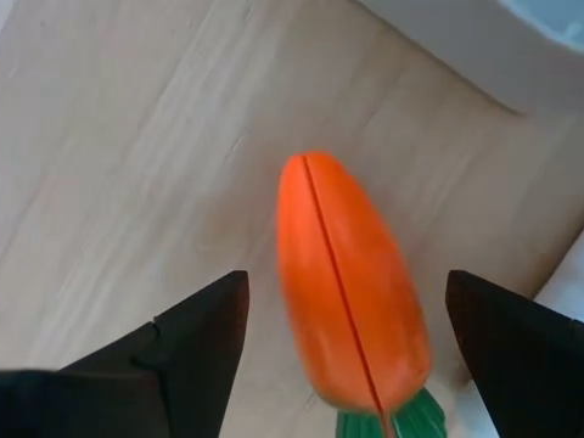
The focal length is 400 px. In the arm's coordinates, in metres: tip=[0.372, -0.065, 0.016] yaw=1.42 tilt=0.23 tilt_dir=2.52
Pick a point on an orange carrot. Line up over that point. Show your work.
Orange carrot: at (337, 231)
Where the gripper would land: (352, 291)
Offset right in the image ≈ -0.005 m
Offset up in the image ≈ 0.018 m
Image right, in the arm's axes = (cos(yaw), sin(yaw)) = (cos(1.42), sin(1.42)) = (0.150, 0.989)
Image up, in the arm's axes = (-sin(yaw), cos(yaw)) = (-0.989, 0.150)
Move = offset right × image right + offset up × image up = -0.005 × (0.150, 0.989) + 0.018 × (-0.989, 0.150) = (-0.019, -0.002) m
Target = tip + move = (0.372, -0.065) + (-0.019, -0.002) = (0.353, -0.067) m
Distance to move = √((-0.019)² + (-0.002)²) = 0.019 m
Lined up before the move (within 0.02 m)? 0.019 < 0.02, so yes
